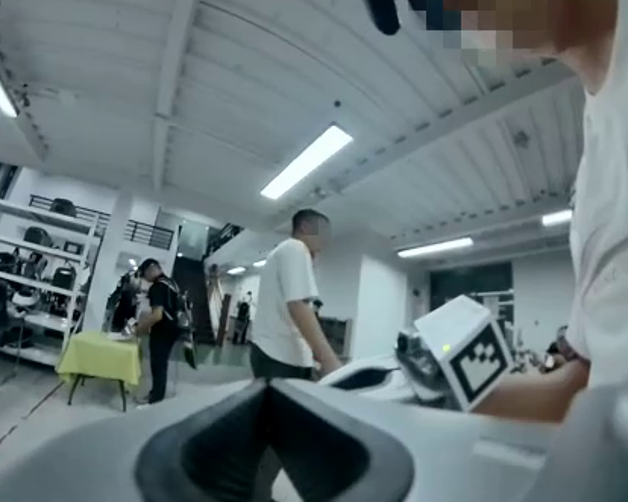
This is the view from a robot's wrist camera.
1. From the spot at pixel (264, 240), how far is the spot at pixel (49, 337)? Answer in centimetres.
From the spot at pixel (264, 240) to the spot at pixel (49, 337) it is 427.1 cm.
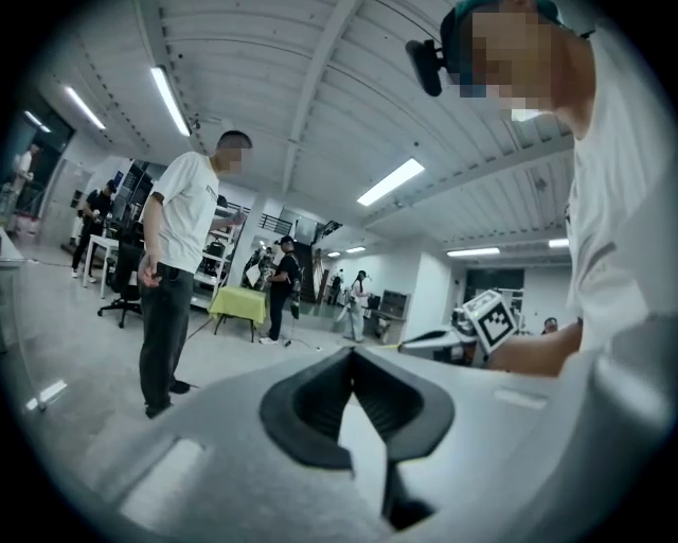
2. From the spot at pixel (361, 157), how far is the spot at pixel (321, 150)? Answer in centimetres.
From the spot at pixel (361, 157) to the spot at pixel (321, 150) it is 62.0 cm.
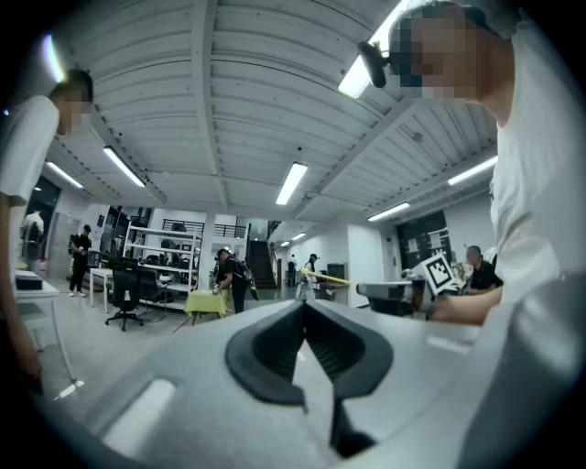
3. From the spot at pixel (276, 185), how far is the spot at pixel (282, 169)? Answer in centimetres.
From the spot at pixel (276, 185) to the spot at pixel (282, 169) it is 43.7 cm.
